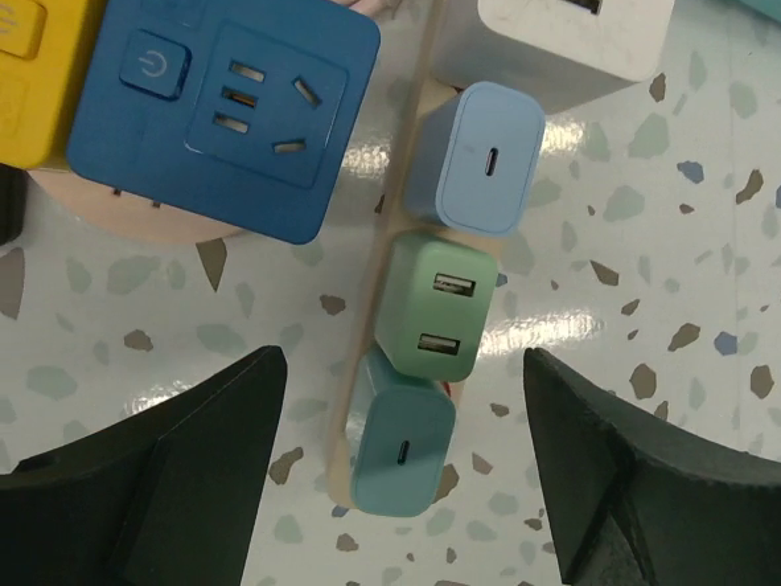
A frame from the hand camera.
- With 50 mm more along my pointing direction, would I still be short of the blue plug at [227, 80]?
- no
- In this wrist-cam shot, is the white plug at [564, 27] on the left or the right side of the fingers?
- right
- What's the left-right separation from the fingertips to the blue plug at [227, 80]? No need to be exact.
- left by 39 mm
- what's the forward distance to the white plug at [564, 27] from the fingertips along the approach axis
No need to be exact.
- roughly 55 mm
